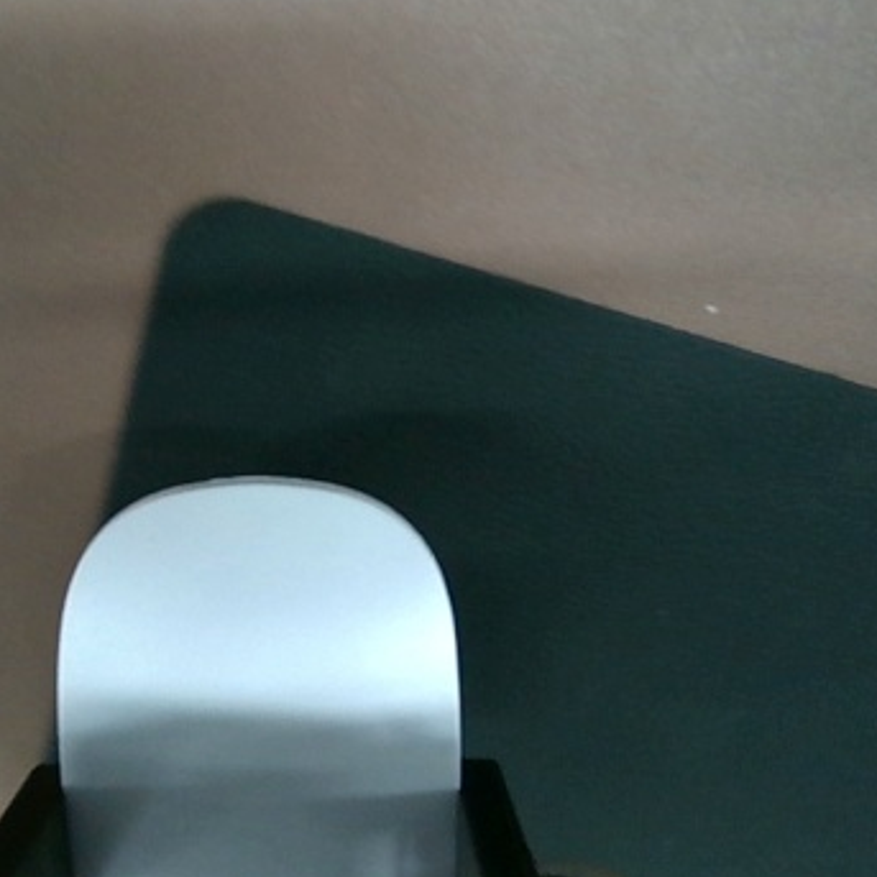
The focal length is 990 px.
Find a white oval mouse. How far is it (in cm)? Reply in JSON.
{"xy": [256, 678], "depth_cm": 14.5}
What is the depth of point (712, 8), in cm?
15.5
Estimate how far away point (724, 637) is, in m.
0.200
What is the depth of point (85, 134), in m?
0.158
